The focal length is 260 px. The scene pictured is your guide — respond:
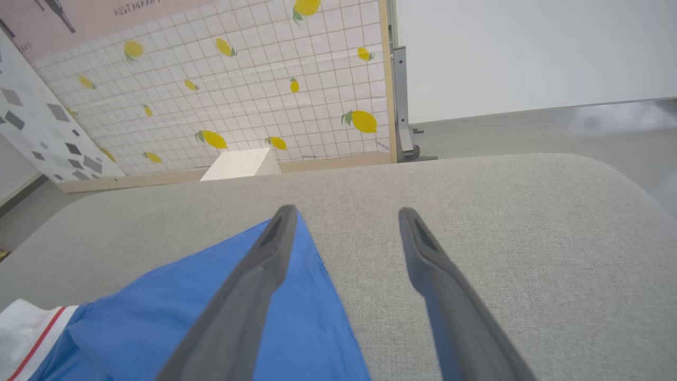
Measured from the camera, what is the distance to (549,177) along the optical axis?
13.75 inches

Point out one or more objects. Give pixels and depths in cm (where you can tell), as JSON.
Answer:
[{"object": "desk", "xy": [502, 221], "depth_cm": 30.3}, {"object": "blue cloth", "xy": [207, 294]}]

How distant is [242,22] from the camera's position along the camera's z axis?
2.399ft

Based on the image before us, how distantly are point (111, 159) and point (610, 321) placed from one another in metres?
1.605

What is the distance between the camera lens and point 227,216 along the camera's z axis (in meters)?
0.399

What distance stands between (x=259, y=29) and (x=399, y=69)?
0.474 metres

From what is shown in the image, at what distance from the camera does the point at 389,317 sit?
0.243 m

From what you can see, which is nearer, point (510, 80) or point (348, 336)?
point (348, 336)

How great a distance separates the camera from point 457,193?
351mm

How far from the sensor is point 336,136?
946 mm

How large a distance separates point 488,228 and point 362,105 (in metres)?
0.649

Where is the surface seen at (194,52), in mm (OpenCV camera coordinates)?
(-454, -426, 799)

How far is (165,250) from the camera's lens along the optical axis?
0.364m

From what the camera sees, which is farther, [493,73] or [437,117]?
[437,117]

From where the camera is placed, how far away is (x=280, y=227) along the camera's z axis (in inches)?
3.75

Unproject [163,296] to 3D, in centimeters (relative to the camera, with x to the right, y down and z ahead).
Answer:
(-20.3, 12.5, 29.5)

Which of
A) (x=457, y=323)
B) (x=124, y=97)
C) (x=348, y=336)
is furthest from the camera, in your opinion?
(x=124, y=97)

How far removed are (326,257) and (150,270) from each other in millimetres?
241
